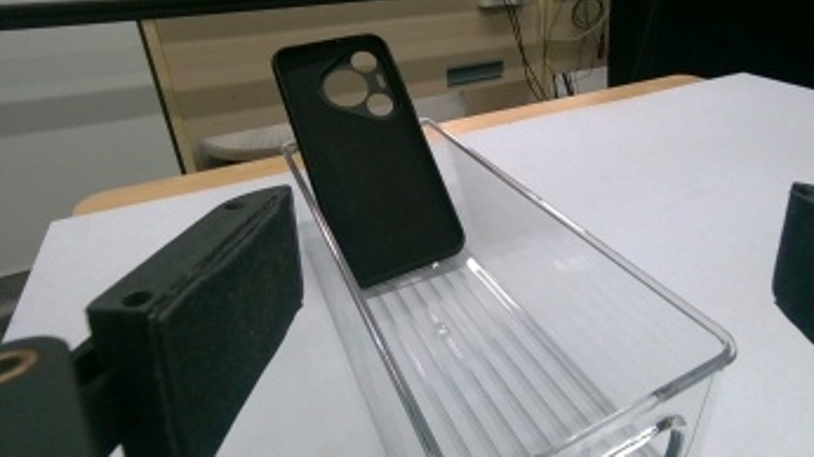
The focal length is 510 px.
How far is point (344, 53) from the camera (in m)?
0.349
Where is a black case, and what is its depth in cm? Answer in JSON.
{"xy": [384, 203], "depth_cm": 32.0}
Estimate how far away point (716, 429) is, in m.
0.216
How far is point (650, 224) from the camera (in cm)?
36.5
